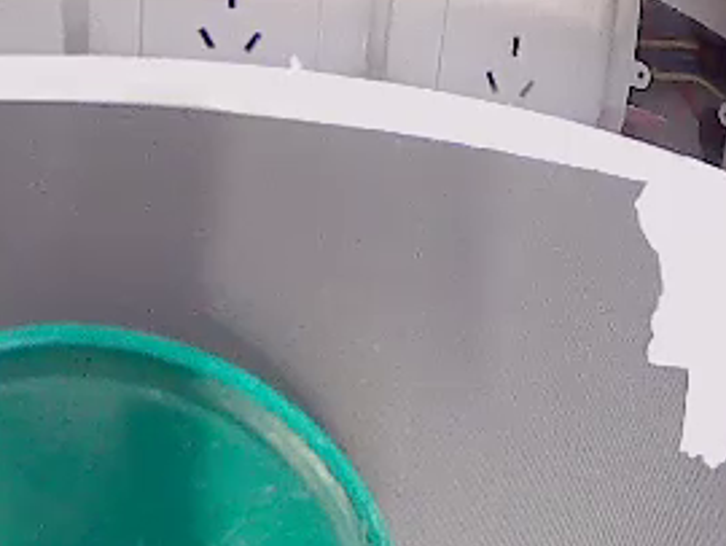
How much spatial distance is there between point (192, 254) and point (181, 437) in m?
0.02

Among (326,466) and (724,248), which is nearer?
(326,466)

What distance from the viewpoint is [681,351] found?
0.11 m

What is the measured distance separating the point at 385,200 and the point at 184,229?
0.03 meters

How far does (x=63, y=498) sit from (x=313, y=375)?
3.4 cm

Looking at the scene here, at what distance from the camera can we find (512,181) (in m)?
0.10

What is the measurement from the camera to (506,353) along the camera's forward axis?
3.92 inches

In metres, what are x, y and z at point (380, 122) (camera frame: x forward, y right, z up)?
(0.098, 0.003, 0.020)

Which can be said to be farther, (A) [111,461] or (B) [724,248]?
(B) [724,248]

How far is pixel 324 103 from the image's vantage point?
9.7 centimetres

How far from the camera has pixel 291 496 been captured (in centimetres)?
9.0

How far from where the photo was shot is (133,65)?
0.09m

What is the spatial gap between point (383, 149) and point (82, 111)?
39mm

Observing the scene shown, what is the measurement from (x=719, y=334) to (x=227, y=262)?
0.09 meters

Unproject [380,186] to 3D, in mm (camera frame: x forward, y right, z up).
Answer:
(97, 2, 11)

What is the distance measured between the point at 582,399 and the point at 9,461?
0.08 metres

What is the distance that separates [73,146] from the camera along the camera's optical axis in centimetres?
9.0

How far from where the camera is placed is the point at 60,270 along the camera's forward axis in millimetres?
88

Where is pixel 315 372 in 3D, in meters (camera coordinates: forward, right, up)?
(0.094, -0.006, -0.012)

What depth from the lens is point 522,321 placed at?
0.10 m
